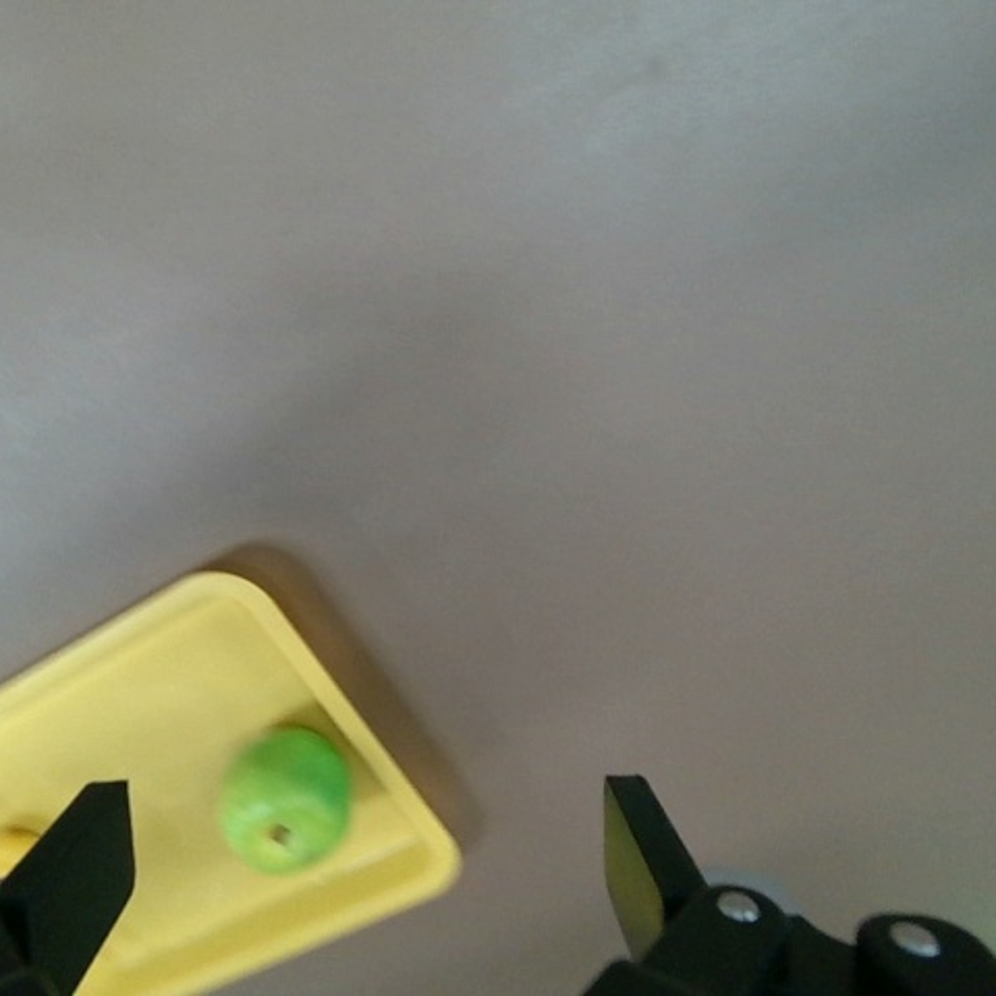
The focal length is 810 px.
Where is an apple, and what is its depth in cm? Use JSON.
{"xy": [285, 799], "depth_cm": 45.8}
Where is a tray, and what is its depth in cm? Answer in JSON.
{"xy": [65, 696], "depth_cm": 52.0}
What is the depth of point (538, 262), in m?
0.407
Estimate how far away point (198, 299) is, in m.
0.427
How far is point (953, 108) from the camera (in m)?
0.368
